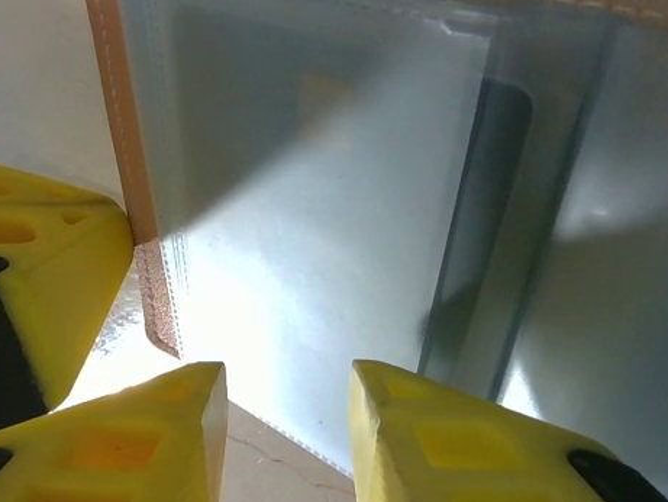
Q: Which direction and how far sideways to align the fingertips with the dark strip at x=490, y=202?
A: That's 0.026 metres right.
